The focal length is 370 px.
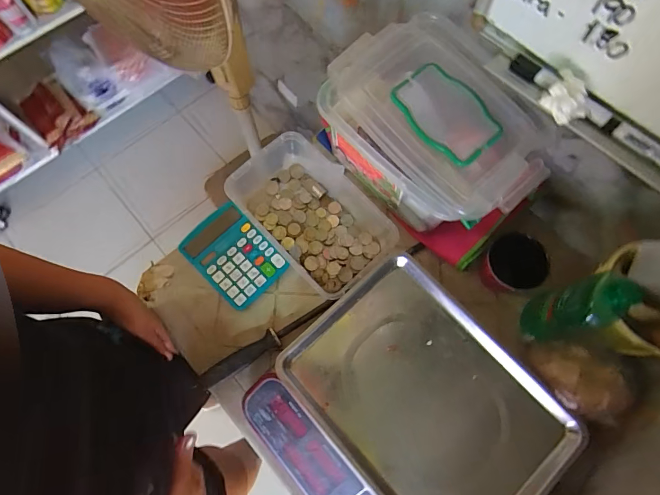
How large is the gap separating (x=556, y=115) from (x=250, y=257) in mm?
458

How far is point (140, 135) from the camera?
56.71 inches

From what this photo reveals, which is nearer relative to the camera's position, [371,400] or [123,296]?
[123,296]

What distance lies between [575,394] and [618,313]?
0.14 metres

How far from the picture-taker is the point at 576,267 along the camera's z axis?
62.1cm

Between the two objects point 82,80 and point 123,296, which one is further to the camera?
point 82,80

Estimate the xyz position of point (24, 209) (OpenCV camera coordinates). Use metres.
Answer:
(-1.169, -0.146, 1.425)

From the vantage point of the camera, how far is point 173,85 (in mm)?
1390

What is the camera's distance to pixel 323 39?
82.2 centimetres

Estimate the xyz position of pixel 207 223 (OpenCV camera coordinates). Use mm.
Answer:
(-198, -39, 598)

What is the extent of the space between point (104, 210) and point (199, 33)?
1.28 meters

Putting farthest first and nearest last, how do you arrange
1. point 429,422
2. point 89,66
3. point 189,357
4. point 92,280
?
point 89,66
point 429,422
point 189,357
point 92,280

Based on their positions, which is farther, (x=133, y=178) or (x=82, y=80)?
(x=133, y=178)

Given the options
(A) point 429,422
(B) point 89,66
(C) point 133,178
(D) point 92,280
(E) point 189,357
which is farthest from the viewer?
(C) point 133,178

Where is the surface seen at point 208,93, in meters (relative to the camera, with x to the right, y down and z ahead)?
(-0.469, -0.593, 1.432)

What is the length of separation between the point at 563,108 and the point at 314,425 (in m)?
0.49

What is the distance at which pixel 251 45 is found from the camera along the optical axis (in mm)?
1093

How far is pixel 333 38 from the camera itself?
785mm

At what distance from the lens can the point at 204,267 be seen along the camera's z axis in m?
0.59

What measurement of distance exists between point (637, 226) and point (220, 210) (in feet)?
2.06

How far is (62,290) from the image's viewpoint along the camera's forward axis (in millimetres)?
468

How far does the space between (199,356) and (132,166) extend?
119.5 centimetres

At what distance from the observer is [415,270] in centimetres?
51.0
